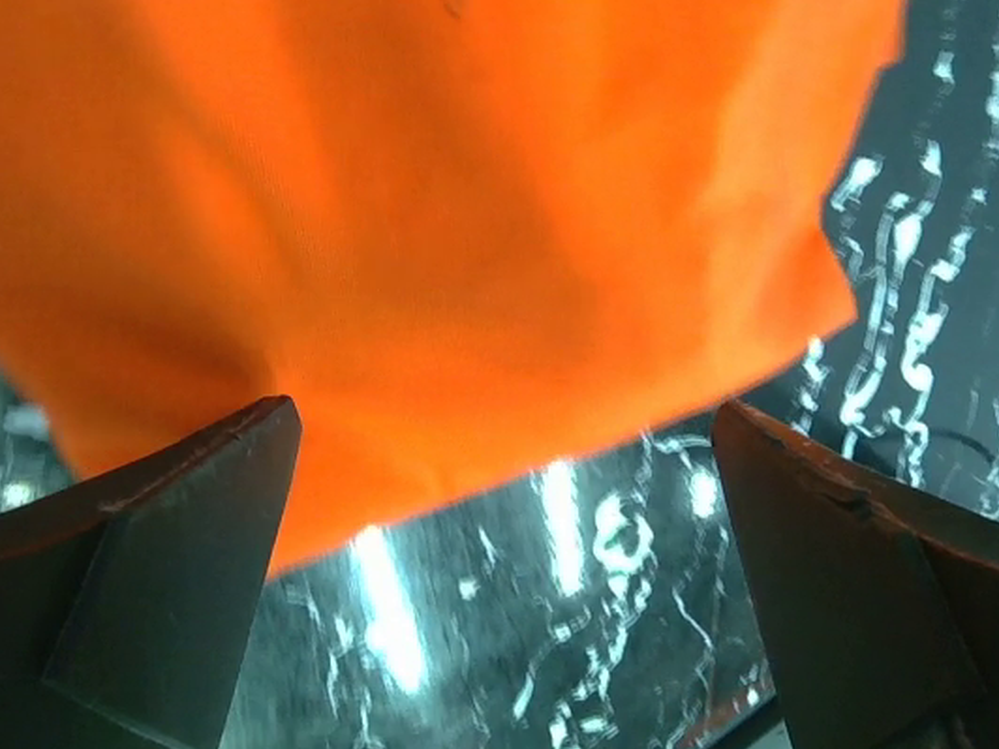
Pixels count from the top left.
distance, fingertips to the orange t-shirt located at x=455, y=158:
2 inches
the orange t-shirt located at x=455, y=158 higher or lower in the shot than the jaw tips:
higher
